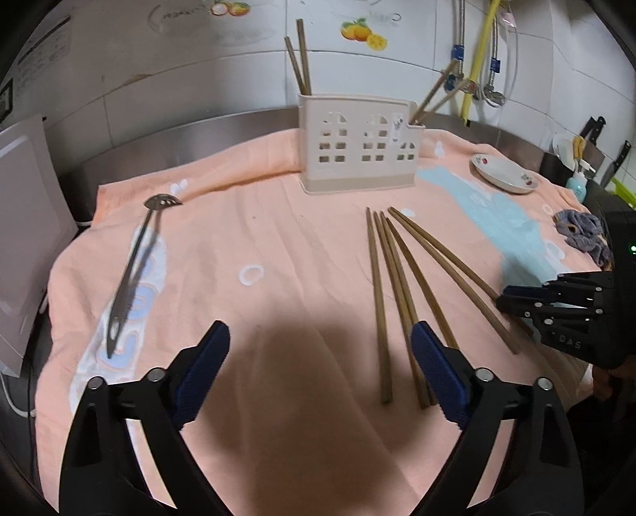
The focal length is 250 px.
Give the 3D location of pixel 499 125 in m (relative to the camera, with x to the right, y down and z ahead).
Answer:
(0.564, -0.411, 0.530)

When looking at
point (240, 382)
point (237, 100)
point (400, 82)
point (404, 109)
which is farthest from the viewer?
point (400, 82)

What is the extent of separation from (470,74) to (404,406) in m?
0.695

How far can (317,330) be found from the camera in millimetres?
182

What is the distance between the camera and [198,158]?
0.349 metres

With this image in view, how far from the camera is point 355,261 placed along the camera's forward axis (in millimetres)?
242

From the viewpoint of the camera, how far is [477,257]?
25.0 cm

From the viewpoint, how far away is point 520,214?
0.341 m

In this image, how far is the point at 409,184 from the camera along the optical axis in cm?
38.5

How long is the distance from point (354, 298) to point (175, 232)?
236 mm

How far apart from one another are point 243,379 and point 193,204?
0.860 ft

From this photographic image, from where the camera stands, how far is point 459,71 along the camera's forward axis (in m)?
0.366

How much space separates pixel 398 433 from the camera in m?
0.120

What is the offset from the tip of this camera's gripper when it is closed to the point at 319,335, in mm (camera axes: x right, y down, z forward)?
(0, 25, 48)

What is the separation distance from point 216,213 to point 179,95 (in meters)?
0.229

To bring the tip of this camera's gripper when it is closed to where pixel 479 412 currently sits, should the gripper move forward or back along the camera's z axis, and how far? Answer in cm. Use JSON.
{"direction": "back", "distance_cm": 8.2}

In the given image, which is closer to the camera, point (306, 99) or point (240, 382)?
point (240, 382)

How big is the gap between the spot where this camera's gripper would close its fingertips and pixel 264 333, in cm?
6.7

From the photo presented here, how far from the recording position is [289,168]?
38.8cm

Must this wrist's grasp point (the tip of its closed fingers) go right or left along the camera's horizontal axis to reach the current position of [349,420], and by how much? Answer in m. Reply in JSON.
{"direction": "right", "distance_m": 0.019}

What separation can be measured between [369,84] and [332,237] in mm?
344

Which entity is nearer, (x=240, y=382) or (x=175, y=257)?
(x=240, y=382)

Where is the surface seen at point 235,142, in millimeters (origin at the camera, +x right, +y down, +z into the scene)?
(-141, -189, 357)

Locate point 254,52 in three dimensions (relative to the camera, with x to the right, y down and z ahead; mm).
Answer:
(-107, -336, 286)

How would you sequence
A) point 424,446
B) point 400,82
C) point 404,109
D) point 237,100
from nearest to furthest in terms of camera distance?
1. point 424,446
2. point 404,109
3. point 237,100
4. point 400,82

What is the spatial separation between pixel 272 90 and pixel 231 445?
466mm

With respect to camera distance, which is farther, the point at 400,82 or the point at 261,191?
the point at 400,82
